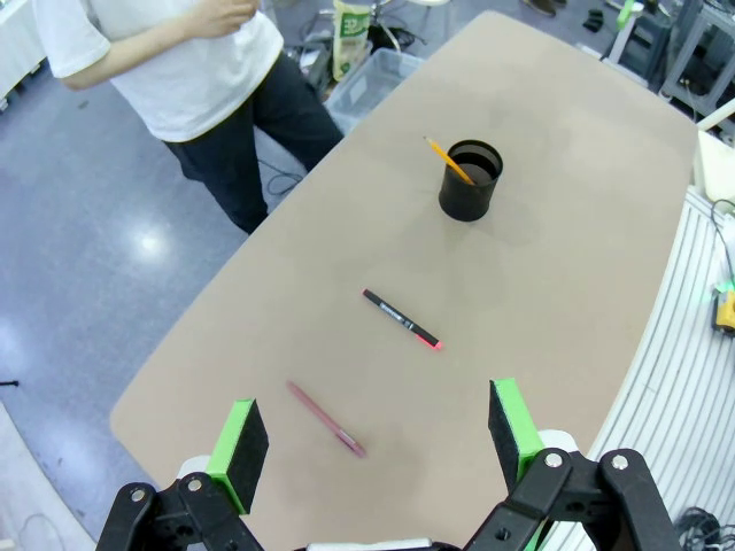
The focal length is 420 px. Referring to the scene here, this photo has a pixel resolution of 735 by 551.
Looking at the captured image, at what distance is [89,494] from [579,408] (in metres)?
1.85

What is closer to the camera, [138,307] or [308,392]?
[308,392]

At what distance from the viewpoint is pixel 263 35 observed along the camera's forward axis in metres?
0.79

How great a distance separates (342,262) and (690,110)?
2.64 meters

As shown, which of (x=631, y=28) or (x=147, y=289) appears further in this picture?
(x=631, y=28)

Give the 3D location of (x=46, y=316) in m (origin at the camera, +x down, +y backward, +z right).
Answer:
(0.165, -1.640, -1.645)

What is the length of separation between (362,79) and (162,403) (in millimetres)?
1818

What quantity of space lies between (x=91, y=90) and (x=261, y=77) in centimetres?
246.1

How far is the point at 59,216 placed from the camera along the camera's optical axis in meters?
1.86

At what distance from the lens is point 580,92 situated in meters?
0.75

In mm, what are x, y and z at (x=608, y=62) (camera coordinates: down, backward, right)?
(-1424, -2106, 1520)

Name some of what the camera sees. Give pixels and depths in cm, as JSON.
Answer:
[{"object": "pink pen", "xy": [327, 419], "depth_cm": 53.2}, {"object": "black pen", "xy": [402, 320], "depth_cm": 57.5}]

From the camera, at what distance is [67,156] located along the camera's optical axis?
2.03 m

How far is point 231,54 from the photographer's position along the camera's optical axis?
28.08 inches

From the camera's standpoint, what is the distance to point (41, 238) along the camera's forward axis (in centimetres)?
181.2

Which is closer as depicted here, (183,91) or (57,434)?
(183,91)

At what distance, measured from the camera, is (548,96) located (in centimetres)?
74.1

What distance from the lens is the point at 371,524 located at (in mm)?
479
